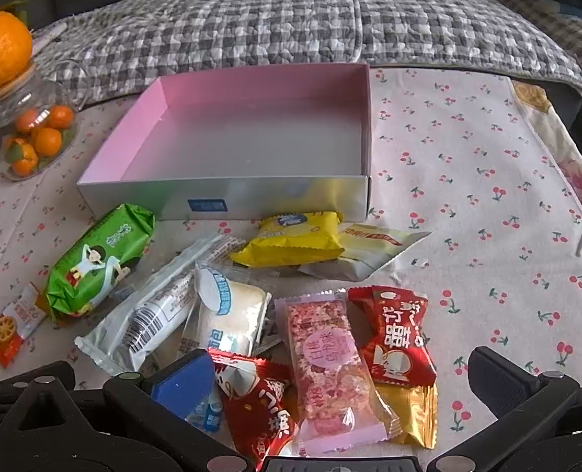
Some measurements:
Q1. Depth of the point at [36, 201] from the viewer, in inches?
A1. Its depth is about 15.3 in.

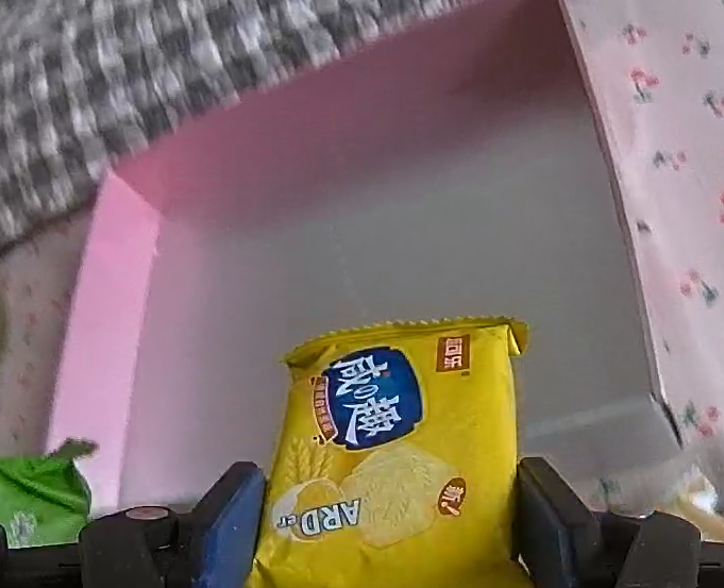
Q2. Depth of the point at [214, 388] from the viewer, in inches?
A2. Its depth is about 13.7 in.

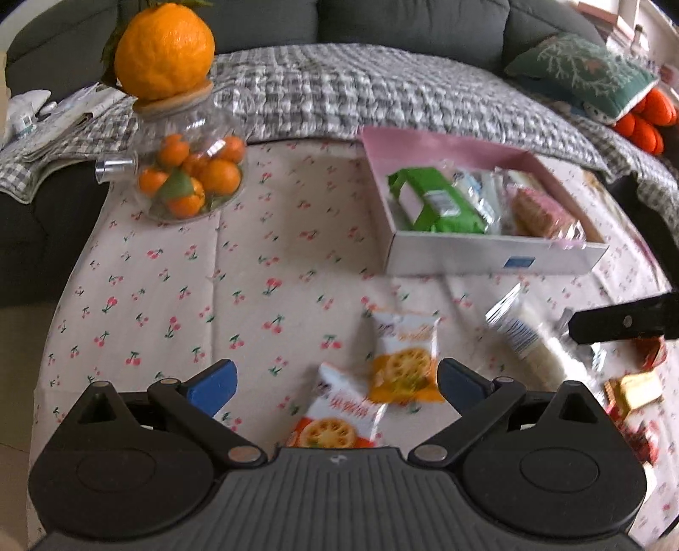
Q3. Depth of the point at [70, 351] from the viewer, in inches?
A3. Its depth is about 7.6 in.

